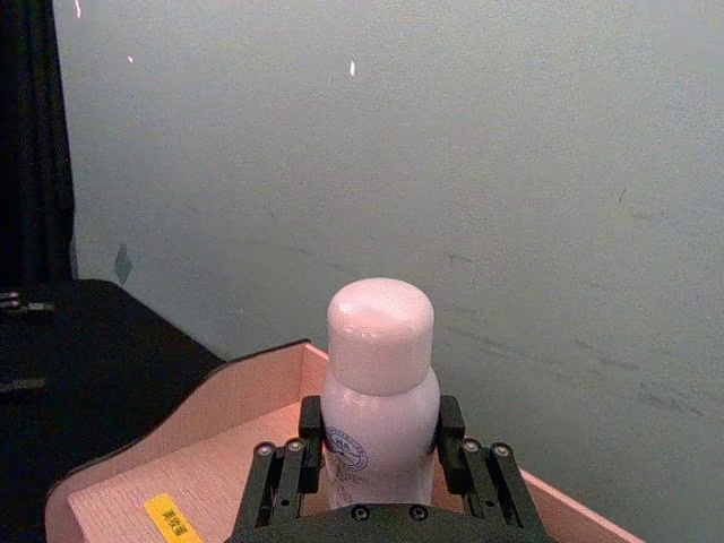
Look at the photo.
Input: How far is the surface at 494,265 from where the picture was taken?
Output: Depth: 33.6cm.
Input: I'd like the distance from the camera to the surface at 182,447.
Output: Maybe 30.3cm.
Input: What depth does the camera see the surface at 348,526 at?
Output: Approximately 9.8cm.
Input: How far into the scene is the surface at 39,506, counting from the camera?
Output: Approximately 34.3cm.
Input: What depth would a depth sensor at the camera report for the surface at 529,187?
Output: I'd say 31.0cm.
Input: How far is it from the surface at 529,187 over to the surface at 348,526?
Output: Looks like 27.0cm.
